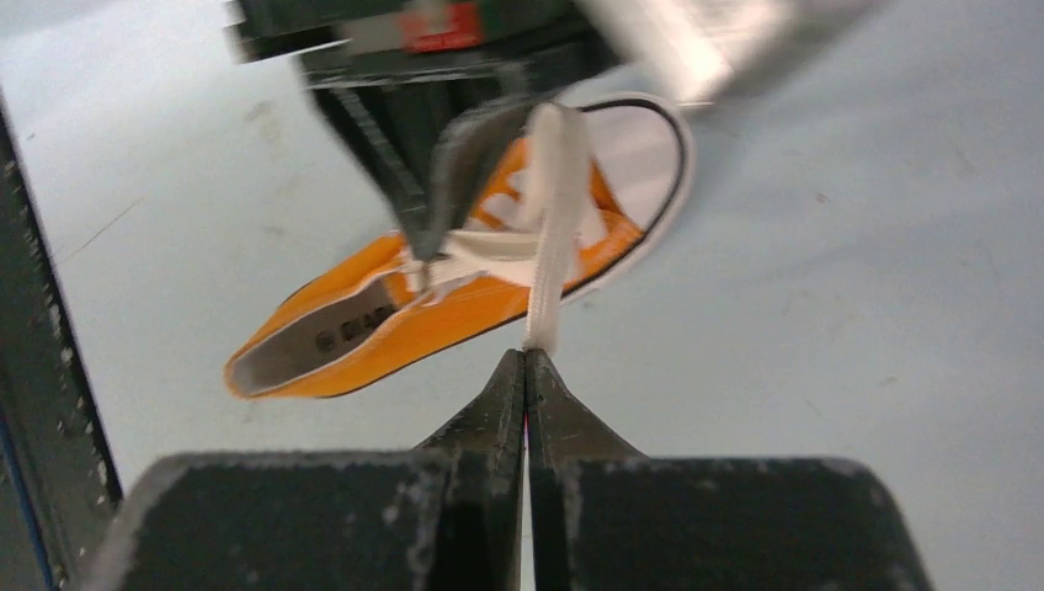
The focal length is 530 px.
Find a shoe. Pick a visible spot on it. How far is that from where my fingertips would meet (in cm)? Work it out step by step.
Where the fingertips would meet: pixel (523, 360), depth: about 14.9 cm
Shoe: pixel (400, 302), depth: about 25.4 cm
Ahead = object depth - fingertip depth = 25.4 - 14.9 = 10.5 cm
Right of the fingertips: about -5.9 cm
Down from the fingertips: about -1.5 cm
Straight-line distance = sqrt(ahead^2 + right^2 + down^2) = sqrt(10.5^2 + (-5.9)^2 + (-1.5)^2) = 12.1 cm
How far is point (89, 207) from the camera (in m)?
0.330
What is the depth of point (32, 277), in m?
0.335
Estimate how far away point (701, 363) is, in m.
0.294
